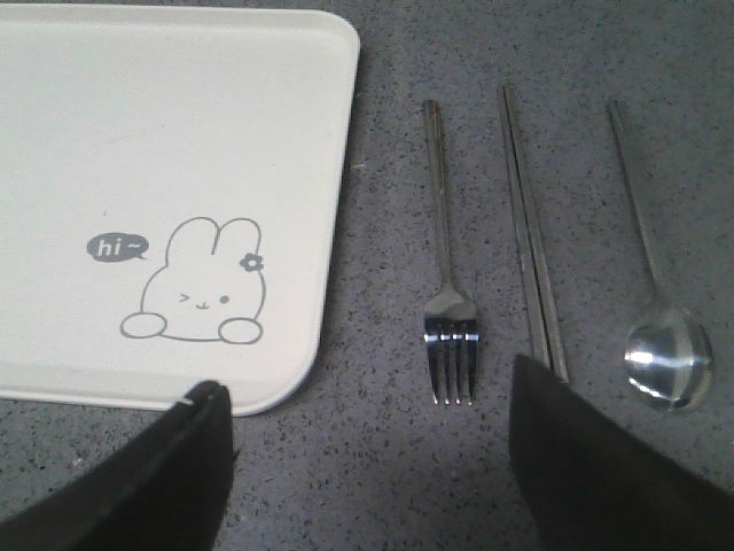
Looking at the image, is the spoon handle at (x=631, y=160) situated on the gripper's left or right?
right
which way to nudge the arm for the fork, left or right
right
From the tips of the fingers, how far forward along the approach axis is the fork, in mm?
141 millimeters
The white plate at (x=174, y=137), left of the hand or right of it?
left
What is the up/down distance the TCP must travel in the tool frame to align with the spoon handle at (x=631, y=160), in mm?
up: 14 millimeters
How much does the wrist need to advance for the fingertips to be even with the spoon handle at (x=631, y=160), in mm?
213 millimeters
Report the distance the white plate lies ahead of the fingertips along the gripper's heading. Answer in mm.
239 millimeters
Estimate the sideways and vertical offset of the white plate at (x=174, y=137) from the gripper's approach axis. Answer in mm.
left: 116 millimeters, then up: 23 millimeters
